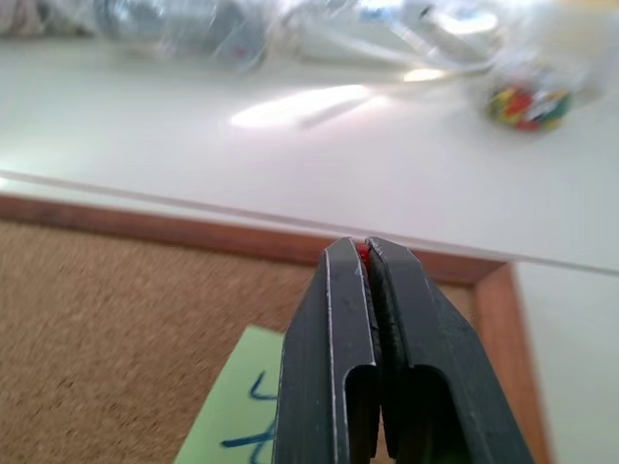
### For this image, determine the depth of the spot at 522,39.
12.2 inches

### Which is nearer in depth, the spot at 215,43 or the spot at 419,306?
The spot at 419,306

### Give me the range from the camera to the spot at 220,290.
6.7 inches

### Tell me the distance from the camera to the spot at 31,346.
5.9 inches

